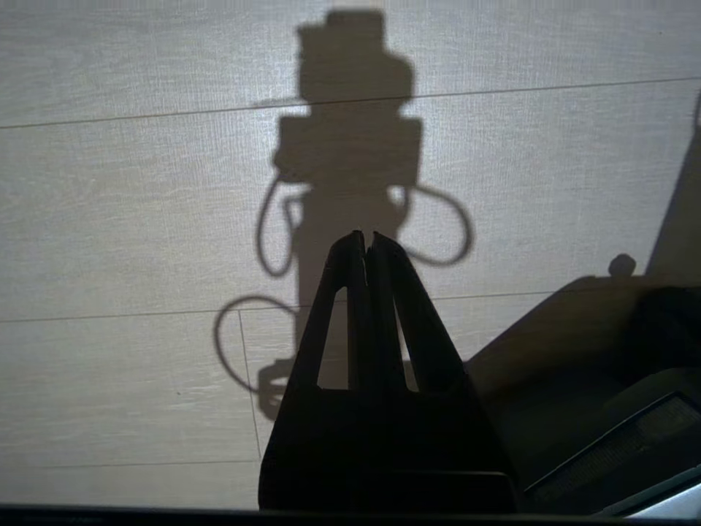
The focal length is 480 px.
distance between pixel (614, 435) and pixel (201, 360) (centimeters): 38.4
pixel (475, 238) camera range (centimeters): 47.2
pixel (201, 360) z distance from camera (centimeters): 50.6
pixel (133, 470) distance to camera (centimeters): 55.5
pixel (480, 300) rearward offset from pixel (97, 47) (centimeters): 8.9
